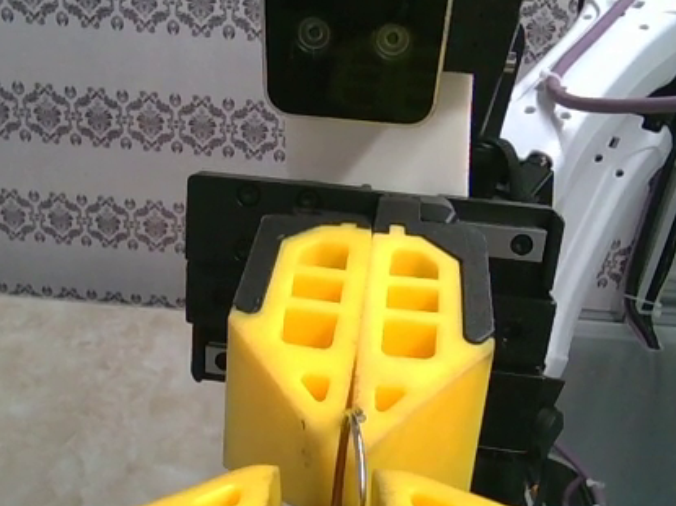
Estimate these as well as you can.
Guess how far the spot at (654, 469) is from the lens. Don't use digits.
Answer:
fifty-nine centimetres
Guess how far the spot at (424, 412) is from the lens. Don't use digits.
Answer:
eleven centimetres
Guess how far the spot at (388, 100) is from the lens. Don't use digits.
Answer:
sixteen centimetres
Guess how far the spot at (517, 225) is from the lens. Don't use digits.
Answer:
eighteen centimetres
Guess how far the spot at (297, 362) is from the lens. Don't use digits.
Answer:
eleven centimetres
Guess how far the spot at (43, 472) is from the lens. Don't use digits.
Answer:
fifty-two centimetres
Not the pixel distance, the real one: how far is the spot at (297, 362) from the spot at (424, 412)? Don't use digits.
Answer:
two centimetres
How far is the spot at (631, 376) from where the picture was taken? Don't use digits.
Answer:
seventy-one centimetres
